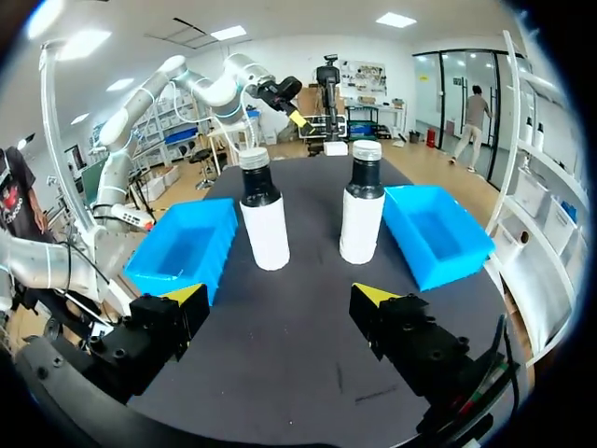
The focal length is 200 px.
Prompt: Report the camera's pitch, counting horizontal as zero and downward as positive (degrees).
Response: 37 deg

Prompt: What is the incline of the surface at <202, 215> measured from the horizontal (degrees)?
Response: 85 deg

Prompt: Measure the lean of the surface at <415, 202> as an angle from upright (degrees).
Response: 5 deg

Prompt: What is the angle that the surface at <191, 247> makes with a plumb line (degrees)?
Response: 89 deg

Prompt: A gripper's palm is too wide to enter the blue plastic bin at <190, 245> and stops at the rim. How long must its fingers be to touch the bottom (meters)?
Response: 0.070m

